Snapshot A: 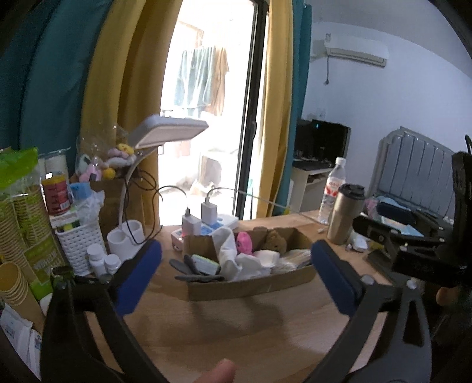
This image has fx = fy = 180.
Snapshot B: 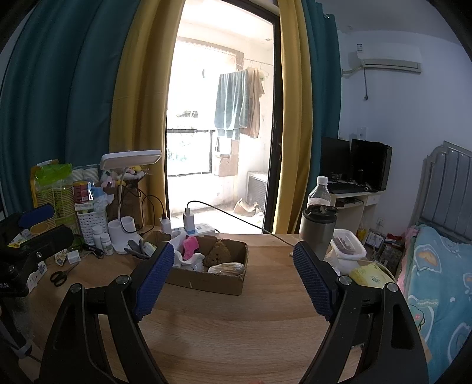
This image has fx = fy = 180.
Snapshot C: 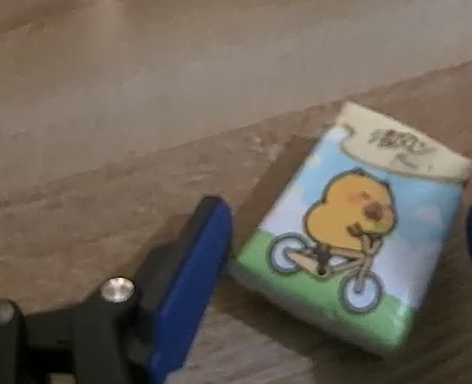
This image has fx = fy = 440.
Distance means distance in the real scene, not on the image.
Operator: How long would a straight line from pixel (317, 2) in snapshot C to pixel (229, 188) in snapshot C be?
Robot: approx. 10.4 cm
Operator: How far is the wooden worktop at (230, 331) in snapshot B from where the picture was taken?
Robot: approx. 26.1 cm
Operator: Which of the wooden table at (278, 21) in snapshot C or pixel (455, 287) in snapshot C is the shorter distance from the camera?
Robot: pixel (455, 287) in snapshot C
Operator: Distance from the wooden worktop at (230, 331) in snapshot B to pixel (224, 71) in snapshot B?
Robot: approx. 213.6 cm
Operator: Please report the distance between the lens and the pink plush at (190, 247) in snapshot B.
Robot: approx. 41.9 cm
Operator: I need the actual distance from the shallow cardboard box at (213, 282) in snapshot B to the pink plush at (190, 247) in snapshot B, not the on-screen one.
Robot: approx. 11.4 cm
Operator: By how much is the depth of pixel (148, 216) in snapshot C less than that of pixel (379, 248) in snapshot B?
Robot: 134.1 cm
